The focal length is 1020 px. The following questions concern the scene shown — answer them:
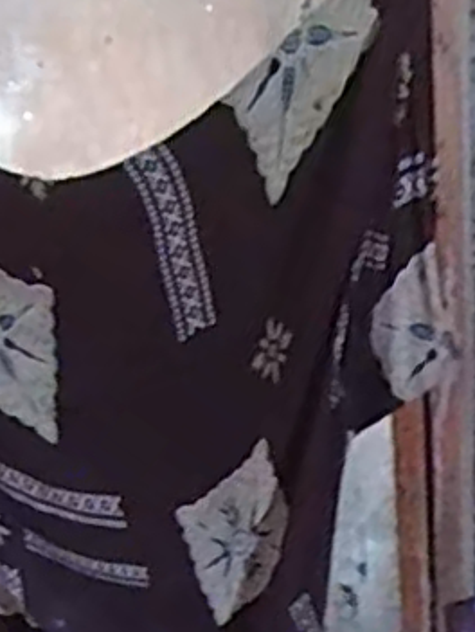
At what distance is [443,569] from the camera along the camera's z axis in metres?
0.84

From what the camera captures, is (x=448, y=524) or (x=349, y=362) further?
(x=448, y=524)

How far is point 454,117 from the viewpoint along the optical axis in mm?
689

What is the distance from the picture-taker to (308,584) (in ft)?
2.51

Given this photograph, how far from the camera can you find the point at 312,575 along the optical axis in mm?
766

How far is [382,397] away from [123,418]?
0.655 ft

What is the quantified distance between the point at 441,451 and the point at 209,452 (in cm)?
17.9

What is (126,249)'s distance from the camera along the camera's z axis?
74.3 cm

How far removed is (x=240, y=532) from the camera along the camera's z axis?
782 mm

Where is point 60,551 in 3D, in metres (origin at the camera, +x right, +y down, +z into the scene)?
(-0.148, 0.197, 0.834)

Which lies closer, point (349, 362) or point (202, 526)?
point (349, 362)

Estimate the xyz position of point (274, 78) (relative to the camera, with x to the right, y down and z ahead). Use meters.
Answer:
(0.023, -0.152, 0.670)

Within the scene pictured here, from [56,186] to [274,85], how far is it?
181 mm

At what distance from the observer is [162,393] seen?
0.78 m

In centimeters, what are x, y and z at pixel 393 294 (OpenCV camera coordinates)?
(10.8, -1.4, 71.6)

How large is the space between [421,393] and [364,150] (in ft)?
0.62

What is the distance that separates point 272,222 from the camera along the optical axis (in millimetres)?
711

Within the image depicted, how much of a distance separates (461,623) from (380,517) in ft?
0.36

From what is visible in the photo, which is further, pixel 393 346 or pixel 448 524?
pixel 448 524

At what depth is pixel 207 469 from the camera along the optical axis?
792 millimetres

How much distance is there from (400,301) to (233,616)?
0.30 meters
